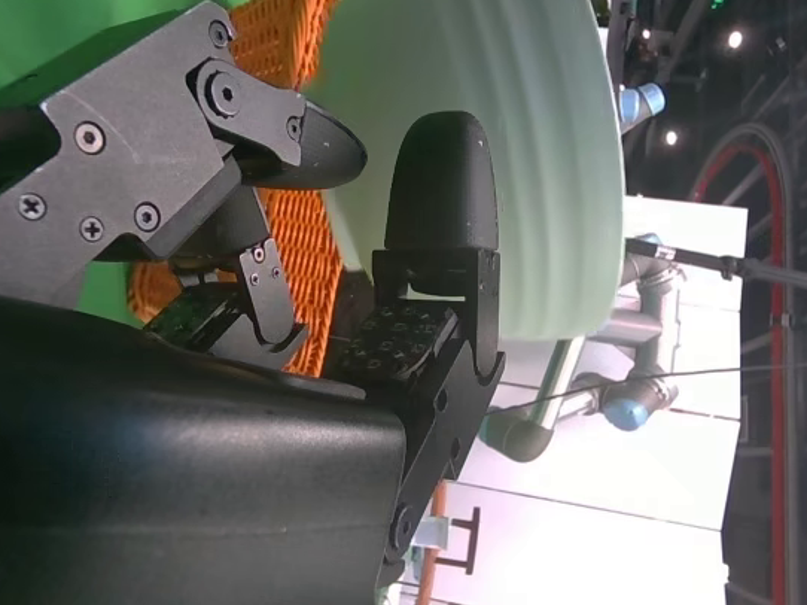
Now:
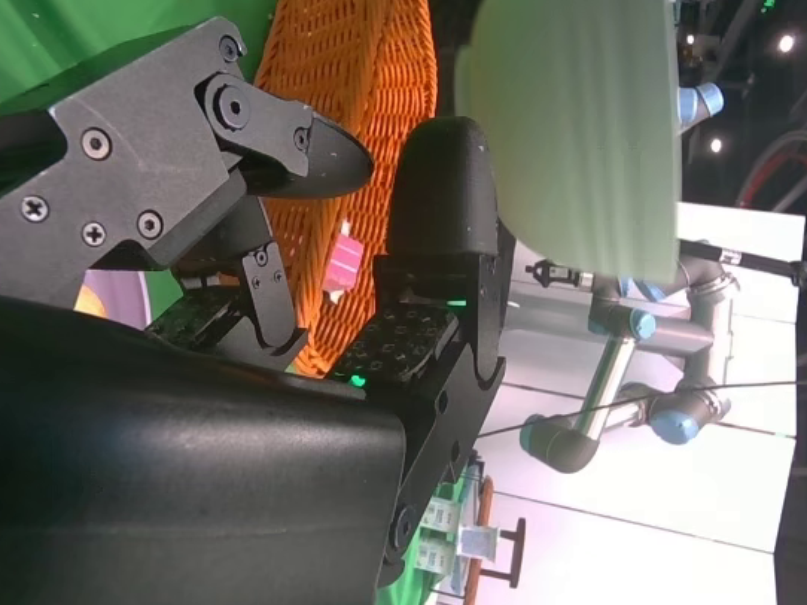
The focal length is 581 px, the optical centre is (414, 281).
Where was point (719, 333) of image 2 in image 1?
[667, 322]
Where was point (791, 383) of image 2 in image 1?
[735, 369]
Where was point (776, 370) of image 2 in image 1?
[721, 357]
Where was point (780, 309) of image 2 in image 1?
[725, 297]
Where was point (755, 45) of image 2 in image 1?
[707, 40]
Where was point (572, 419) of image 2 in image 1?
[527, 409]
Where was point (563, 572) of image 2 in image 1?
[523, 557]
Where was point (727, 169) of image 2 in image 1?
[681, 161]
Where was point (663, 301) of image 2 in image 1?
[615, 293]
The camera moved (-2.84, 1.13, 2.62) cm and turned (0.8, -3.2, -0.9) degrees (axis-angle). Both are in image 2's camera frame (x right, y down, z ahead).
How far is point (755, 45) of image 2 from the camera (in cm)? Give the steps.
Match in image 1: (707, 40)
Lens distortion: small
Without the rotation = (707, 40) rotated by (-0.8, 3.2, 0.9) degrees = (751, 47)
Disparity in x = 751 - 755 = -4 px, too small to triangulate
Depth ≈ 507.0 cm
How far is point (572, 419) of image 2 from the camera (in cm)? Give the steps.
Match in image 1: (527, 409)
Lens distortion: small
Without the rotation = (527, 409) rotated by (-0.8, 3.2, 0.9) degrees = (559, 421)
Disparity in x = 559 - 572 = -13 px
Pixels from centre = 559 - 414 = 145 px
Depth = (focal length * move right - pixels from centre * move ahead) / disparity = (581 * (-2.84) - 145 * 2.62) / (-13) = (-1650.04 - 379.9) / (-13) = -2029.94 / (-13) = 156.1 cm
